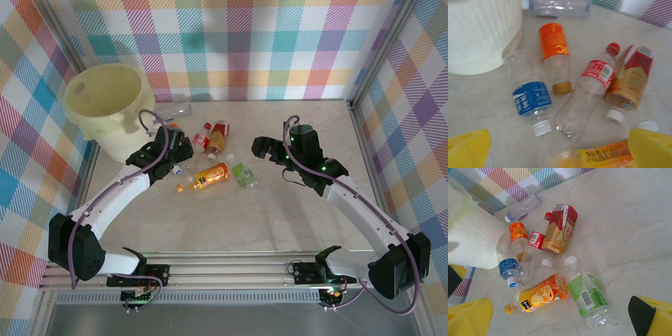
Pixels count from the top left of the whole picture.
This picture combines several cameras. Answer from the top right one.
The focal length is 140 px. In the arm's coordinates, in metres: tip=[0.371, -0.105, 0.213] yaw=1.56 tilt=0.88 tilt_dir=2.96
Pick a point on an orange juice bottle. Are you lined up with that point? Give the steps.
Orange juice bottle: at (605, 157)
Going straight down, the gripper lands at: (539, 141)
Error right in the picture ≈ 0.102 m
Error up in the picture ≈ -0.026 m
Picture right, in the arm's axes = (cos(yaw), sin(yaw)) = (cos(1.56), sin(1.56)) = (0.011, 1.000)
Picture up, in the arm's axes = (-sin(yaw), cos(yaw)) = (-1.000, 0.011)
Move = error right · picture right + error up · picture up = 0.102 · (0.011, 1.000) + (-0.026) · (-1.000, 0.011) = (0.027, 0.102) m
Target = tip + move = (0.371, -0.105) + (0.027, 0.102) = (0.398, -0.003) m
Distance to move = √(0.027² + 0.102²) = 0.106 m
Lined up (within 0.02 m)? 0.106 ≥ 0.02, so no
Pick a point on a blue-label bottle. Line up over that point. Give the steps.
Blue-label bottle: at (532, 100)
Going straight down, the gripper lands at: (539, 141)
Error right in the picture ≈ -0.020 m
Error up in the picture ≈ 0.063 m
Picture right, in the arm's axes = (cos(yaw), sin(yaw)) = (cos(1.56), sin(1.56)) = (0.011, 1.000)
Picture up, in the arm's axes = (-sin(yaw), cos(yaw)) = (-1.000, 0.011)
Move = error right · picture right + error up · picture up = -0.020 · (0.011, 1.000) + 0.063 · (-1.000, 0.011) = (-0.063, -0.019) m
Target = tip + move = (0.371, -0.105) + (-0.063, -0.019) = (0.308, -0.124) m
Distance to move = √((-0.063)² + (-0.019)²) = 0.066 m
Lined up before the move (within 0.02 m)? 0.066 ≥ 0.02, so no
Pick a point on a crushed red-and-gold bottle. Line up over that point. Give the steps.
Crushed red-and-gold bottle: at (630, 80)
Going straight down, the gripper lands at: (539, 141)
Error right in the picture ≈ 0.169 m
Error up in the picture ≈ 0.109 m
Picture right, in the arm's axes = (cos(yaw), sin(yaw)) = (cos(1.56), sin(1.56)) = (0.011, 1.000)
Picture up, in the arm's axes = (-sin(yaw), cos(yaw)) = (-1.000, 0.011)
Move = error right · picture right + error up · picture up = 0.169 · (0.011, 1.000) + 0.109 · (-1.000, 0.011) = (-0.107, 0.170) m
Target = tip + move = (0.371, -0.105) + (-0.107, 0.170) = (0.264, 0.065) m
Distance to move = √((-0.107)² + 0.170²) = 0.201 m
Lined up before the move (within 0.02 m)? 0.201 ≥ 0.02, so no
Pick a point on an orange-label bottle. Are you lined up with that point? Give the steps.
Orange-label bottle: at (555, 45)
Going straight down, the gripper lands at: (539, 141)
Error right in the picture ≈ 0.019 m
Error up in the picture ≈ 0.178 m
Picture right, in the arm's axes = (cos(yaw), sin(yaw)) = (cos(1.56), sin(1.56)) = (0.011, 1.000)
Picture up, in the arm's axes = (-sin(yaw), cos(yaw)) = (-1.000, 0.011)
Move = error right · picture right + error up · picture up = 0.019 · (0.011, 1.000) + 0.178 · (-1.000, 0.011) = (-0.178, 0.021) m
Target = tip + move = (0.371, -0.105) + (-0.178, 0.021) = (0.193, -0.084) m
Distance to move = √((-0.178)² + 0.021²) = 0.179 m
Lined up (within 0.02 m)? 0.179 ≥ 0.02, so no
